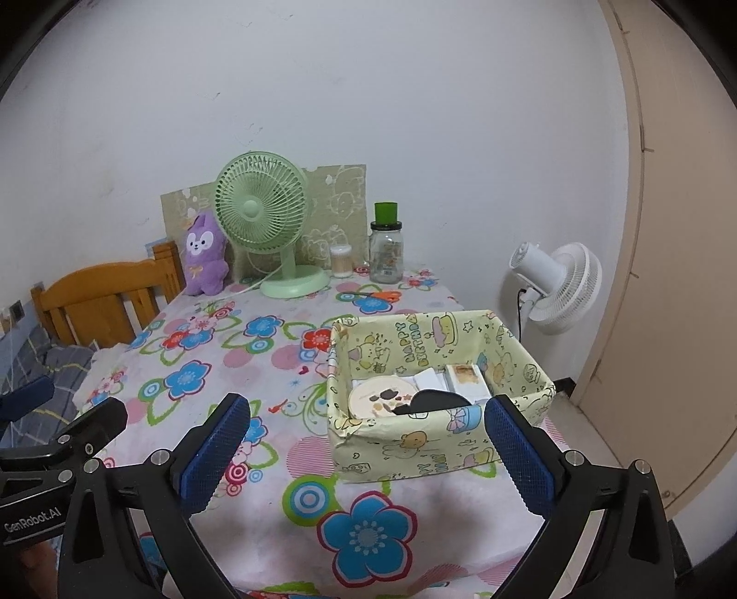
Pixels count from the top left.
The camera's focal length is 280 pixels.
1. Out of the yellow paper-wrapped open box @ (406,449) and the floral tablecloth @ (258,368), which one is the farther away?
The floral tablecloth
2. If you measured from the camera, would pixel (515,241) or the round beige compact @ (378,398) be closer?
The round beige compact @ (378,398)
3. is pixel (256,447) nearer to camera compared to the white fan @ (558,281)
Yes
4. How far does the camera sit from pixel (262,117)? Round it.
~57 cm
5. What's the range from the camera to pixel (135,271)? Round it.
~66 cm
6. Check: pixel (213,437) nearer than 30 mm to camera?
No
